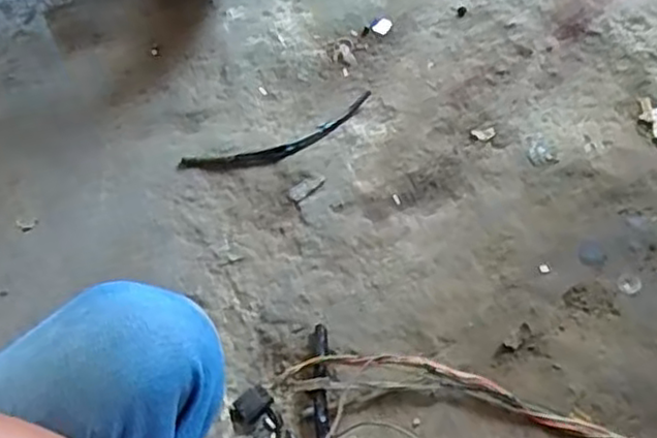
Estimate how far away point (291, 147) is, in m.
0.943
